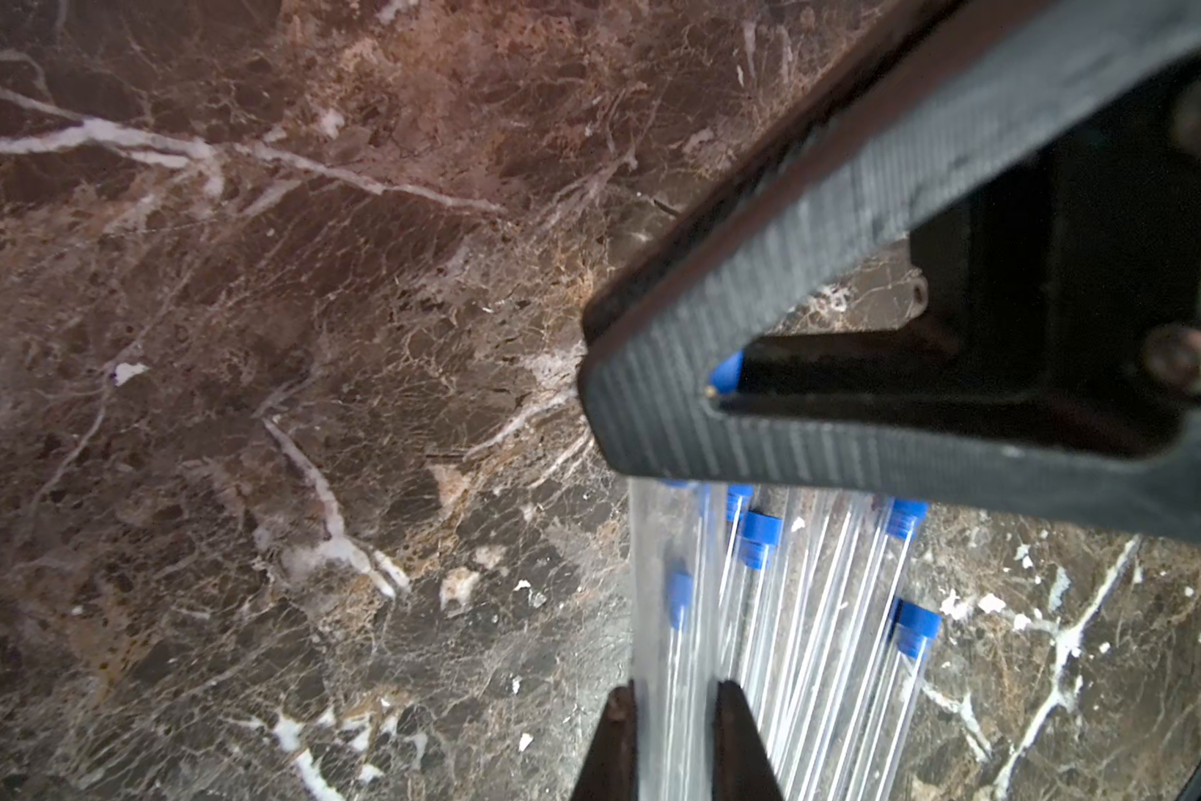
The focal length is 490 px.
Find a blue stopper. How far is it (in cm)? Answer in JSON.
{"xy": [762, 527], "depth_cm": 20.0}
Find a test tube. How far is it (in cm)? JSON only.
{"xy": [904, 652], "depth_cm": 22.4}
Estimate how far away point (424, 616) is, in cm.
17.5
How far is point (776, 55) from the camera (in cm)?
22.1
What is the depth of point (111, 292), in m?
0.157
